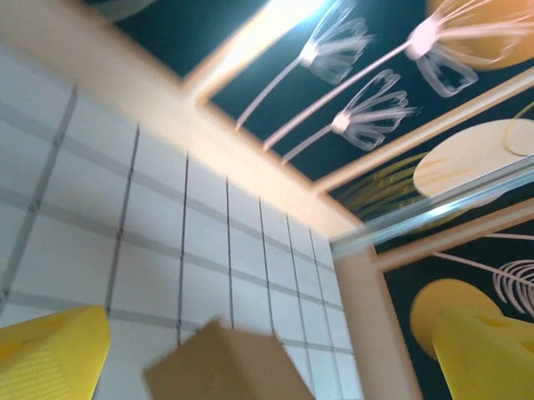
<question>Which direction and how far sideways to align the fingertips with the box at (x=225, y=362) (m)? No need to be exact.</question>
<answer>Roughly 0.02 m to the left.</answer>
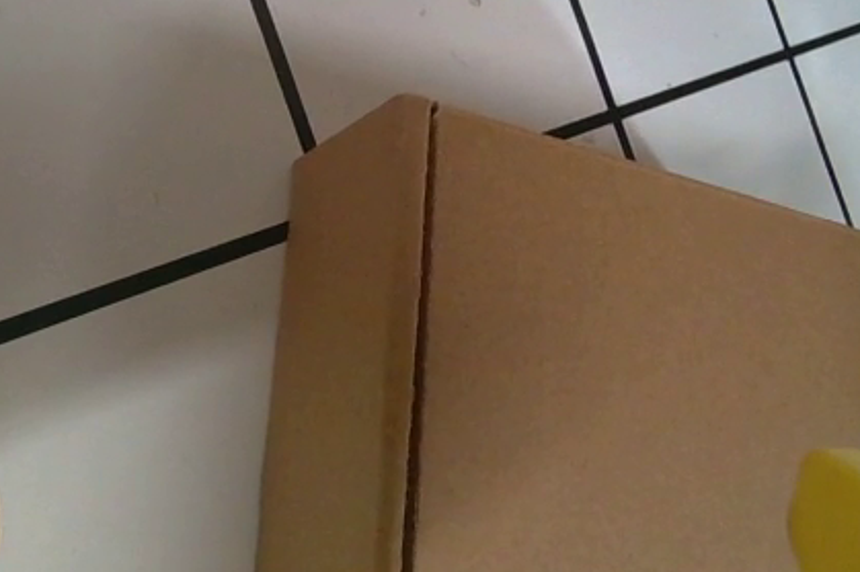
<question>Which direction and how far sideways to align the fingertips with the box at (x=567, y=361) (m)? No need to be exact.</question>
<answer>Roughly 0.03 m to the right.</answer>
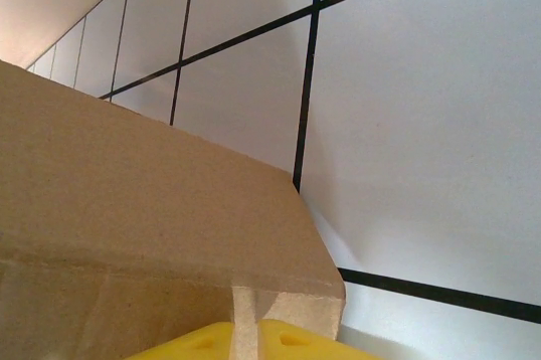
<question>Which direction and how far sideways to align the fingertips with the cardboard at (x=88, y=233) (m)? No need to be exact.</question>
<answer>Roughly 0.03 m to the left.</answer>
